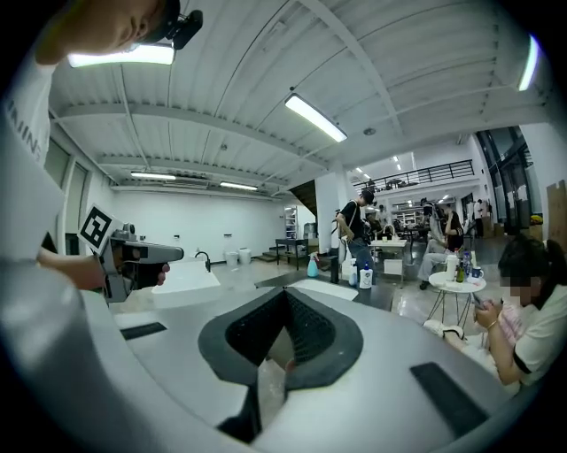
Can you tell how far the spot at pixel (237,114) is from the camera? The spot at pixel (237,114) sits about 1.637 metres away.
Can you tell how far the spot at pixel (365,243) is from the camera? The spot at pixel (365,243) sits about 1.782 metres away.
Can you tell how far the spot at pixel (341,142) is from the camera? The spot at pixel (341,142) sits about 2.466 metres away.
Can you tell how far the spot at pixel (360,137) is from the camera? The spot at pixel (360,137) sits about 2.226 metres away.
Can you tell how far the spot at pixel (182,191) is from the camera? The spot at pixel (182,191) sits about 3.553 metres away.
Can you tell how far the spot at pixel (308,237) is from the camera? The spot at pixel (308,237) sits about 4.788 metres away.
